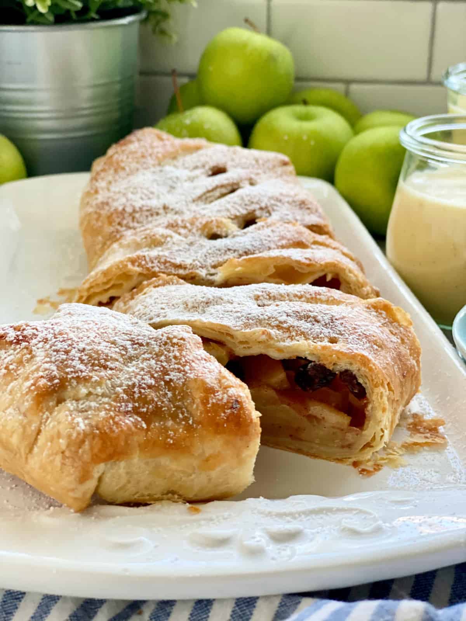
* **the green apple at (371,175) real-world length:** 0.07 m.
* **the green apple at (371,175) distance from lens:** 0.79 m.
